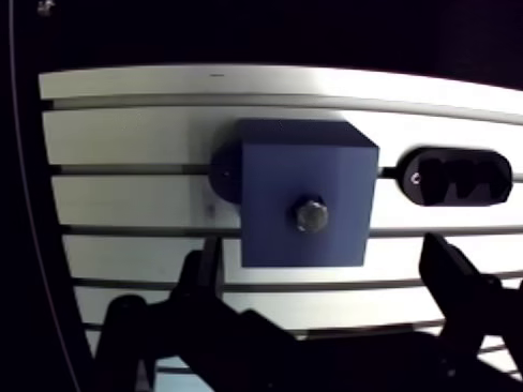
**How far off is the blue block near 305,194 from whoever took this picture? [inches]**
~8.8 in

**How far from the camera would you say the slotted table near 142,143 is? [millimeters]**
~281 mm

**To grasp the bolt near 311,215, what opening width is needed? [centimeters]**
~1.8 cm

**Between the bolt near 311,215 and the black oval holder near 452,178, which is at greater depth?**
the black oval holder

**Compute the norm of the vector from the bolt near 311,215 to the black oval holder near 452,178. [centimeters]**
~11.8 cm

